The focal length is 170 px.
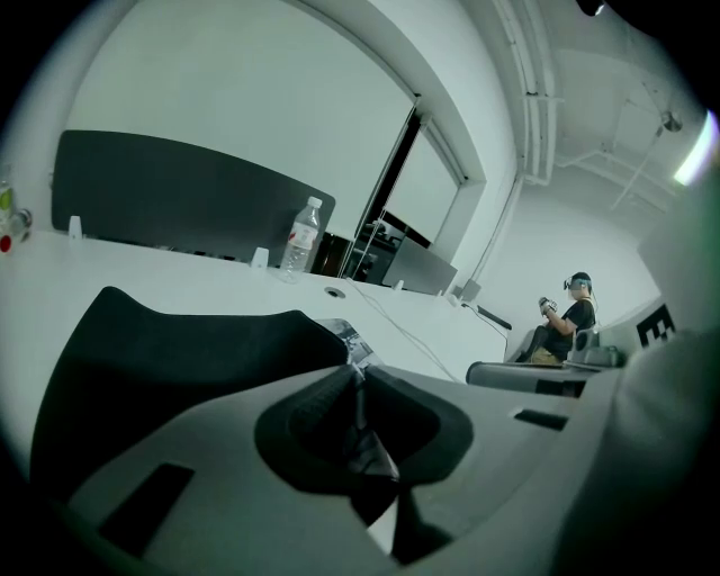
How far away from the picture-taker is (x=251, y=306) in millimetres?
283

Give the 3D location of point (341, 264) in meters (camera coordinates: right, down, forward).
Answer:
(-0.096, -0.109, 0.886)

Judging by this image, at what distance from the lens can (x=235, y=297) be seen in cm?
28.2

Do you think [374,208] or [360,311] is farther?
[374,208]

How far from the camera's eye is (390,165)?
2.587 ft

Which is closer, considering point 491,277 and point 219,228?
point 219,228

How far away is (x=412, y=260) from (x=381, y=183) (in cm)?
40.7

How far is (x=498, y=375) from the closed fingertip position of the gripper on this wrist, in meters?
0.103

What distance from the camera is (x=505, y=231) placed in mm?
1982

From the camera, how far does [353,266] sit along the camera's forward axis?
0.978 metres

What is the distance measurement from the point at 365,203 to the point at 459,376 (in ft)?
2.473

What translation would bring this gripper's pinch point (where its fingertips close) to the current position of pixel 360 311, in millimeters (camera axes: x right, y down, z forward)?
(-5, 18, 359)

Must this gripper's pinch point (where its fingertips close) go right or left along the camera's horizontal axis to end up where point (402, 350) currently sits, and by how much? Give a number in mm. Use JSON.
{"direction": "right", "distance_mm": 90}

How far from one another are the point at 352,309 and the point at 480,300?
8.385 ft

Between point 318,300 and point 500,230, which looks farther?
point 500,230

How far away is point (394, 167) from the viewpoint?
80.0cm

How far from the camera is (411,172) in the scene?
0.879 m

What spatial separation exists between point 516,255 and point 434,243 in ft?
5.486

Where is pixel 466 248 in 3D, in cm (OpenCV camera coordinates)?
(100.9, -35.5, 143.7)

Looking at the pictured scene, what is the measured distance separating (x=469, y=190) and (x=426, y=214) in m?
0.550

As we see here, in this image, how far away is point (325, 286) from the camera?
518mm

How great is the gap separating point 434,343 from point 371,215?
0.717 meters

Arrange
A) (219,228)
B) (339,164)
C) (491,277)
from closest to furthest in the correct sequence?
(219,228)
(339,164)
(491,277)

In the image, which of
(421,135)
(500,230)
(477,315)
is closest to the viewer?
(421,135)

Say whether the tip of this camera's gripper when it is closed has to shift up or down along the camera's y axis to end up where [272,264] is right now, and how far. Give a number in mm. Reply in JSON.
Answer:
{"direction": "up", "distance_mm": 112}

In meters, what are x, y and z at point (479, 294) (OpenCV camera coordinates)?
(1.805, 0.131, 2.245)

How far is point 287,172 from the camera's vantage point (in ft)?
1.626
